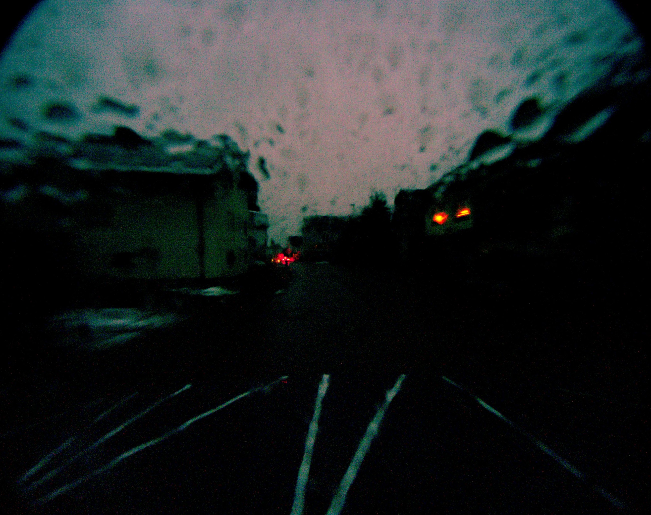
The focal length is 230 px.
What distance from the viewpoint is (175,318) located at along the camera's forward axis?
654 cm

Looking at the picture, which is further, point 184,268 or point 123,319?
point 184,268

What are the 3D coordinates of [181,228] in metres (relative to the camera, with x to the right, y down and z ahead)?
(-7.80, -1.71, 12.26)

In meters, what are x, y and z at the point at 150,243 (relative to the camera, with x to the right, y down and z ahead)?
(-9.35, -0.90, 12.13)

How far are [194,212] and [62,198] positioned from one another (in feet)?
20.1

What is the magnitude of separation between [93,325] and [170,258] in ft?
23.4

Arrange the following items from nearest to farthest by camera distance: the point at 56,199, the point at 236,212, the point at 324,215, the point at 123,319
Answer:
the point at 123,319
the point at 56,199
the point at 236,212
the point at 324,215

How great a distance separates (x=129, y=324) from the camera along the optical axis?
232 inches

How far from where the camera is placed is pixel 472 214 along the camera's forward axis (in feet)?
43.8

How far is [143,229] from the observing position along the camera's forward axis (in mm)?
12011

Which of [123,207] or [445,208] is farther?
[445,208]

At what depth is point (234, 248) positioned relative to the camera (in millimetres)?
15980

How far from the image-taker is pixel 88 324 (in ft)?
19.1

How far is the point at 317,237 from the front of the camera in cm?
6936

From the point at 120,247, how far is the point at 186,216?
12.0 ft

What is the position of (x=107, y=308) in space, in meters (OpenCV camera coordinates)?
(-7.22, 1.60, 7.54)

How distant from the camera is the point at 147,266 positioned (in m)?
12.1

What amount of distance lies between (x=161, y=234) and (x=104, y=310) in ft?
19.6

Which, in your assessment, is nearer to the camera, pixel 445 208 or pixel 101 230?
pixel 101 230

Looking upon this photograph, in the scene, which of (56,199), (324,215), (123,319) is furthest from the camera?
(324,215)

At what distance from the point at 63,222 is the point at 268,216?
26165 millimetres

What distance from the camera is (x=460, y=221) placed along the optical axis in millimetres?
14374

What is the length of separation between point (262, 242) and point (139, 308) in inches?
995
